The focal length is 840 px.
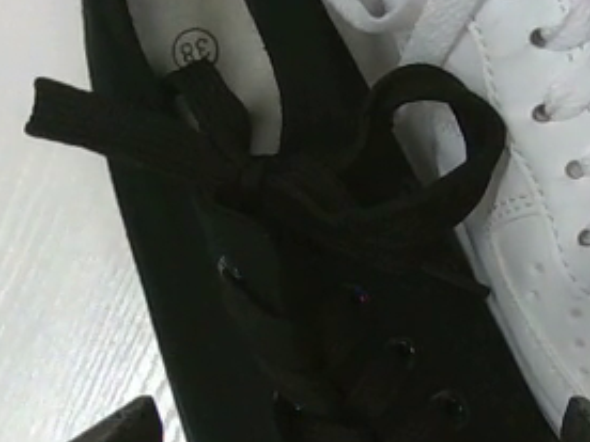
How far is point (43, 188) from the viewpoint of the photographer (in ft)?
0.840

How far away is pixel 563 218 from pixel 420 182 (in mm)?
34

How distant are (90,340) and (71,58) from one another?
0.279ft

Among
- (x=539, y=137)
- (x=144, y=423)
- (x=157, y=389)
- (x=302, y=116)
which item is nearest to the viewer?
(x=144, y=423)

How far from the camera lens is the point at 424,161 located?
18.7 centimetres

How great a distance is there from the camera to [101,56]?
206 millimetres

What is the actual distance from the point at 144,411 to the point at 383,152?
75 millimetres

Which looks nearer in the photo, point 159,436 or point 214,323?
point 159,436

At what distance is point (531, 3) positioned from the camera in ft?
0.504

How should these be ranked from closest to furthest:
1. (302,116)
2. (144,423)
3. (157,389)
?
1. (144,423)
2. (302,116)
3. (157,389)

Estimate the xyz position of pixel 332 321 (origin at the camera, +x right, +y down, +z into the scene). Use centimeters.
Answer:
(0.8, 2.2, 17.8)

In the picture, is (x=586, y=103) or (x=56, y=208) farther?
(x=56, y=208)

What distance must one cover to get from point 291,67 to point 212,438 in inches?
3.47

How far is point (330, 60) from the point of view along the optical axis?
196mm

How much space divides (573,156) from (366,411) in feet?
0.223

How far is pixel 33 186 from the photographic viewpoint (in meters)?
0.257

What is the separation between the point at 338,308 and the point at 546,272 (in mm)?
45

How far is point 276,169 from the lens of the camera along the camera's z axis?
18.0 centimetres

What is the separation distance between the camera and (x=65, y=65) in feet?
0.860

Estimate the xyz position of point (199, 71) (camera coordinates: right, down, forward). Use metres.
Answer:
(-0.021, -0.034, 0.197)

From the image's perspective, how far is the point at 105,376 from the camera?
242mm

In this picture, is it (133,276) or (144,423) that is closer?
(144,423)

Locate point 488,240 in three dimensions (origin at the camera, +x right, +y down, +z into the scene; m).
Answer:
(0.043, 0.004, 0.182)
